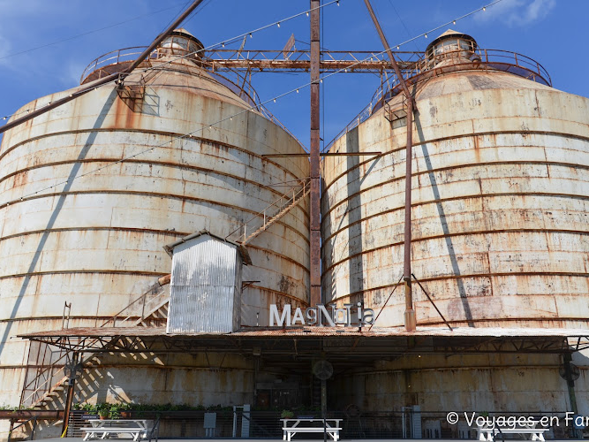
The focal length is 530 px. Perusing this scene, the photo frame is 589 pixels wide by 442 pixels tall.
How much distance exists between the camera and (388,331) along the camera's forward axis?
18.8 metres

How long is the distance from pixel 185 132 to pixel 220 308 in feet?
33.1

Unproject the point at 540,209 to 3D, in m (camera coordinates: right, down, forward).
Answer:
(10.65, -0.52, 22.56)

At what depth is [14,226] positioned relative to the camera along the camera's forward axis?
79.1 feet

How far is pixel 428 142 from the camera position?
25191 mm

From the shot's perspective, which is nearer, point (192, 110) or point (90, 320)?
point (90, 320)

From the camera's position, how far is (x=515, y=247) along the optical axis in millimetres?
22126

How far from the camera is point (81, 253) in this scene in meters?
22.7

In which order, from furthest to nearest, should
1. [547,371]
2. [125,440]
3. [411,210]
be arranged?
[411,210] → [547,371] → [125,440]

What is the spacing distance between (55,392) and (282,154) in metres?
15.5

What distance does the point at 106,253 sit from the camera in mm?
22718

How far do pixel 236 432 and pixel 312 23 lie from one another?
2150 centimetres

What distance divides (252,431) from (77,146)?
1506 centimetres

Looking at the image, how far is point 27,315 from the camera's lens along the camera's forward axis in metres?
22.1

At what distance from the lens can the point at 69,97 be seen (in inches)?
962

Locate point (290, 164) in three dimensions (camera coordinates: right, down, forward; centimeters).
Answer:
(-19, -312, 2924)

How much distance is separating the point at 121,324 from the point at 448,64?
23.4 metres

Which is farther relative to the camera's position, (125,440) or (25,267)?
(25,267)

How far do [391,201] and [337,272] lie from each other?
4.96m

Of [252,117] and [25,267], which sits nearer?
[25,267]

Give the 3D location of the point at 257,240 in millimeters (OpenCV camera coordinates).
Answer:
(-1792, 962, 25503)

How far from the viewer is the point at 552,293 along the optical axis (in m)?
21.4

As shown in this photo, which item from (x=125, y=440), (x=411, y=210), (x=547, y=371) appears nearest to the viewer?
(x=125, y=440)
